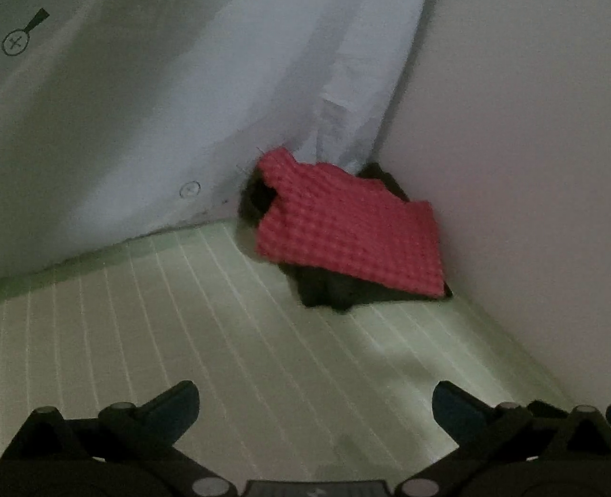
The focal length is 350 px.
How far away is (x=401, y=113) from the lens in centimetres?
53.2

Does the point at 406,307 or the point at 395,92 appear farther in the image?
the point at 395,92

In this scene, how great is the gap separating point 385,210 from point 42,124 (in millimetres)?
451

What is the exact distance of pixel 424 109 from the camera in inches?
19.35

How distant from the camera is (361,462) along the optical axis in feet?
0.843

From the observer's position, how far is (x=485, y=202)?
1.415ft

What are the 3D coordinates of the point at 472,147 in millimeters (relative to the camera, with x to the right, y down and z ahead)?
(229, -146, 435)

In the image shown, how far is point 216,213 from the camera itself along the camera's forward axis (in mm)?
516

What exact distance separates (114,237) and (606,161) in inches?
23.98

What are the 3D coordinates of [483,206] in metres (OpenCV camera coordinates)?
(0.244, -0.063, 0.435)

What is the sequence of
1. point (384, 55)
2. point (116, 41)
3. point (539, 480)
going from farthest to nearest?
point (384, 55) → point (116, 41) → point (539, 480)

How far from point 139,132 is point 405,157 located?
1.317ft

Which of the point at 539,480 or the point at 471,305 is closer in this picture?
the point at 539,480

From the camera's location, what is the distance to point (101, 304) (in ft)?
1.170

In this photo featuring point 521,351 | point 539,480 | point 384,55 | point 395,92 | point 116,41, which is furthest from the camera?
point 395,92

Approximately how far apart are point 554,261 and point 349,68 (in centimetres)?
38.0

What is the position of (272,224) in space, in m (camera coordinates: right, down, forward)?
(-0.040, -0.029, 0.421)

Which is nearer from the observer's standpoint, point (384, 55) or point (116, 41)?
point (116, 41)

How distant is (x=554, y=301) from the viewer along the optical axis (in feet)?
1.164

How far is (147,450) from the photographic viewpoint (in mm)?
64

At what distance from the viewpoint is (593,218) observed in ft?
0.979

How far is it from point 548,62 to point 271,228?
41.0cm

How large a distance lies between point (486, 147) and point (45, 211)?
56.2cm
